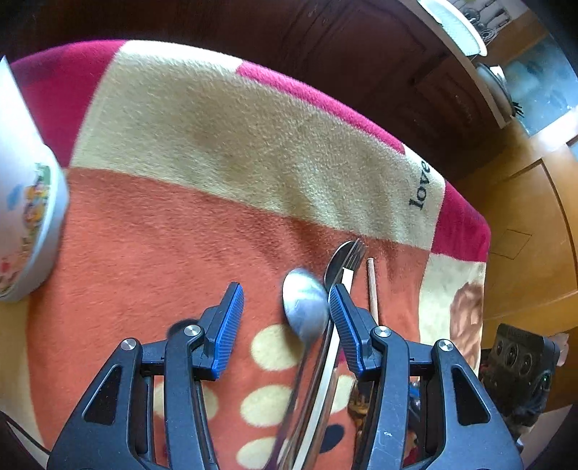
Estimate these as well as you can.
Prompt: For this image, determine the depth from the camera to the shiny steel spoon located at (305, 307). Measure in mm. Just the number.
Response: 138

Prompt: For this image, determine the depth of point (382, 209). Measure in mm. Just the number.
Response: 178

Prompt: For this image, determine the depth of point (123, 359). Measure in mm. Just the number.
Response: 55

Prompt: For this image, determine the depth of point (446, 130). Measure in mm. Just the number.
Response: 701

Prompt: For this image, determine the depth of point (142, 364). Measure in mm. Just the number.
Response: 61

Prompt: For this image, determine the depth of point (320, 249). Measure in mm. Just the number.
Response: 158

